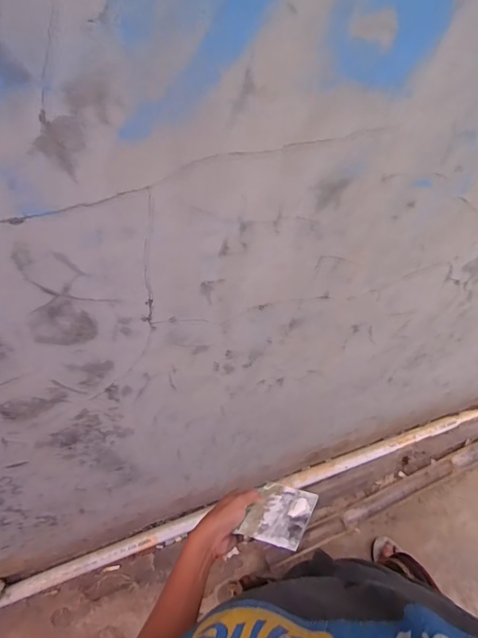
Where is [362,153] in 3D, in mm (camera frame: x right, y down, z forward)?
(99, -132, 336)

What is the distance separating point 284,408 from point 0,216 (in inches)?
23.87

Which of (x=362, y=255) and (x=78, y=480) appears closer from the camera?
(x=362, y=255)

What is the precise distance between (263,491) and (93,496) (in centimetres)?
38.8

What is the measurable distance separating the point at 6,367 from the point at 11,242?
0.160m

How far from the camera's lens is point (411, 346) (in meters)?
0.730

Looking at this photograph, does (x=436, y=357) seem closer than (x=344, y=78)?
No

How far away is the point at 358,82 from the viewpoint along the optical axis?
28.3 cm

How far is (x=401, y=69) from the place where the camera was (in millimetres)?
285

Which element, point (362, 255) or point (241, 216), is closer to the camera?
point (241, 216)

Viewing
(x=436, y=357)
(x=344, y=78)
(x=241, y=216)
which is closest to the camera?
(x=344, y=78)

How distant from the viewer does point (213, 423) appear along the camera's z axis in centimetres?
72.6

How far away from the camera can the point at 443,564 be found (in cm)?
121.3

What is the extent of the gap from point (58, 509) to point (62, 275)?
2.179 ft

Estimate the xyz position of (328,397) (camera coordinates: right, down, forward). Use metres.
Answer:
(0.175, 0.153, 0.819)

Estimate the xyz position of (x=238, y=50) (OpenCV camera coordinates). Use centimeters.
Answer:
(0.0, -15.3, 23.9)

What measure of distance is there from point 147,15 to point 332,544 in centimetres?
131.6

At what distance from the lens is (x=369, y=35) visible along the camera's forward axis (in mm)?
259

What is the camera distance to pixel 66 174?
266 mm

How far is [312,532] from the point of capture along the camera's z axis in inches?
48.29

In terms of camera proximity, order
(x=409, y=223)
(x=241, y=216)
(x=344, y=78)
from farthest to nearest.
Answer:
(x=409, y=223), (x=241, y=216), (x=344, y=78)

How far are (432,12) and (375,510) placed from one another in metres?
1.290

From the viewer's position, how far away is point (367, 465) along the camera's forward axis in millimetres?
1303
